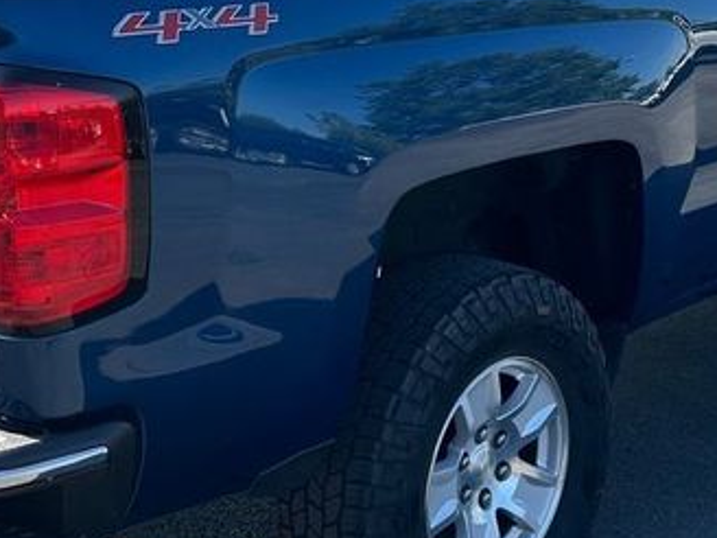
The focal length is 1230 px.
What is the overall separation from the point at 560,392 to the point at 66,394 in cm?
128

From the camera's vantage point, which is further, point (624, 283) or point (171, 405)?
point (624, 283)

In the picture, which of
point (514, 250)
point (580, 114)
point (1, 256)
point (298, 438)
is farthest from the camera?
point (514, 250)

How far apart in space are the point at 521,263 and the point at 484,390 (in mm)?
680

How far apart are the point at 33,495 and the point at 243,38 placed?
85 centimetres

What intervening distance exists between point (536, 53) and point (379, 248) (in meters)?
0.63

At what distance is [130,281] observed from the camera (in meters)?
2.08

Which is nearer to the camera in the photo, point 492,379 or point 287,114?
point 287,114

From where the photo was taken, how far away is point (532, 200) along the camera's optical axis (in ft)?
10.6

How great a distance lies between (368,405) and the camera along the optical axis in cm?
253

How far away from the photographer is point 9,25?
1.95 metres

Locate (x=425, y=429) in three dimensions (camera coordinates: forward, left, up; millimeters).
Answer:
(2559, -135, -322)

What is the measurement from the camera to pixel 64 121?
1977mm

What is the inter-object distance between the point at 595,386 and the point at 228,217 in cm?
119

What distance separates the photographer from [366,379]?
254 centimetres

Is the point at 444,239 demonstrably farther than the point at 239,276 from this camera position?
Yes

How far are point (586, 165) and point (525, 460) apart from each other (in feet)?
2.55

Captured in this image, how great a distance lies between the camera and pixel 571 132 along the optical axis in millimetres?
2837

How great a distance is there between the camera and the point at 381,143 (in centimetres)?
239

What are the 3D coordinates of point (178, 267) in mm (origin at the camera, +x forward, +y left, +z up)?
(2119, 309, 4)

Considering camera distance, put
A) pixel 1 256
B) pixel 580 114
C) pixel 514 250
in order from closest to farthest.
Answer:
pixel 1 256
pixel 580 114
pixel 514 250

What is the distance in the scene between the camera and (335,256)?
235cm

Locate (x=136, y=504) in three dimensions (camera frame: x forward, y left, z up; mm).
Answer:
(2219, 391, -409)
